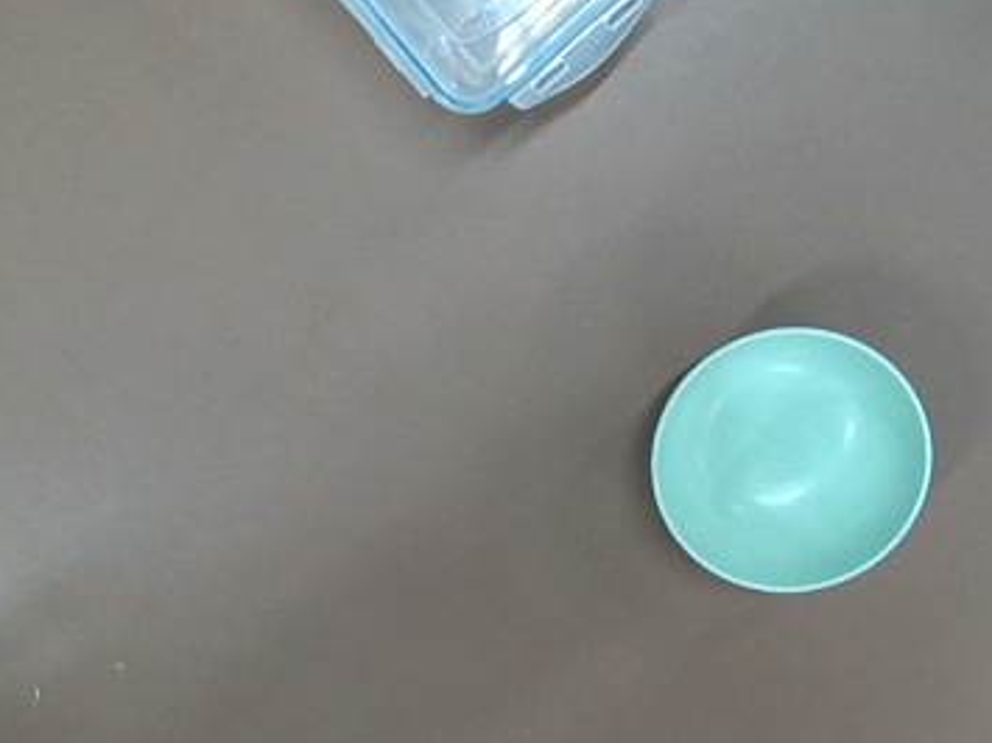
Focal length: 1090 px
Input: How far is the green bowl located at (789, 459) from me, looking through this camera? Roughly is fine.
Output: I'd say 56 centimetres.
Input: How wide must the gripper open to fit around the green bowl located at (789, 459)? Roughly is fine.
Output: I'd estimate 14 centimetres.
